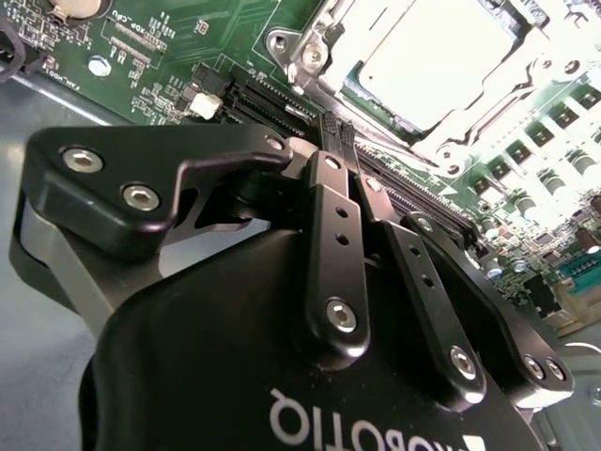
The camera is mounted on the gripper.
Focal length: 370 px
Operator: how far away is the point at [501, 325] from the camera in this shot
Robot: 9.9 centimeters.
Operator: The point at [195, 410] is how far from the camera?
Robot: 5.3 centimeters.
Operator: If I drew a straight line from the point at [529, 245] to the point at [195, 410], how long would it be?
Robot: 20.4 centimeters.
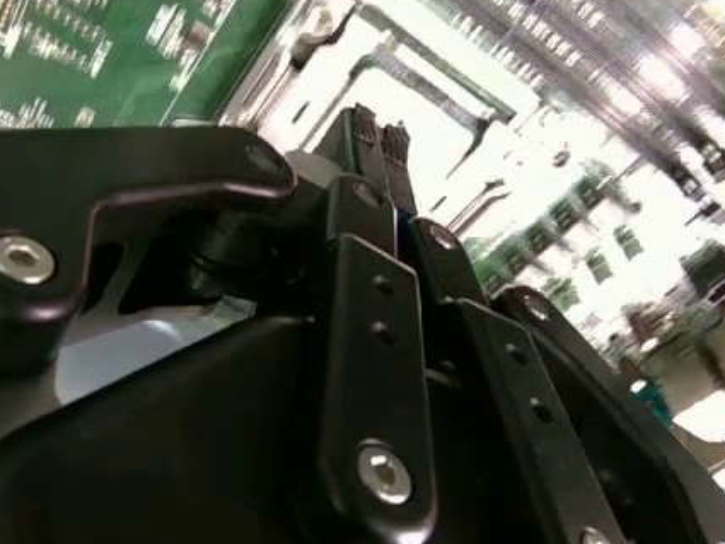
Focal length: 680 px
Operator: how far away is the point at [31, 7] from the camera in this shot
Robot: 16.9 centimeters.
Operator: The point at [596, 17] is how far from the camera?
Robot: 17.7 centimeters.
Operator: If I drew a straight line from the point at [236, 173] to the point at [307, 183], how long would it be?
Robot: 2.4 centimeters.
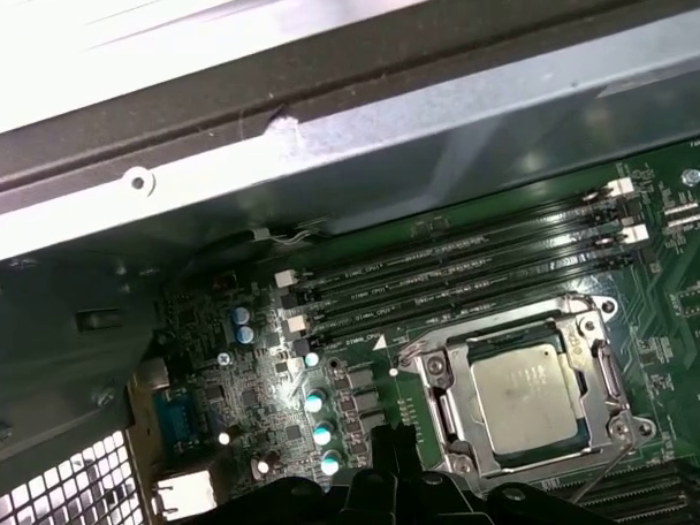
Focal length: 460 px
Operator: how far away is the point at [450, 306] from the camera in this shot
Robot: 20.7 centimeters.
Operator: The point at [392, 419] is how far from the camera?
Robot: 20.9 centimeters.
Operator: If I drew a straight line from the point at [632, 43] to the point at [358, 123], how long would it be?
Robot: 4.0 centimeters.
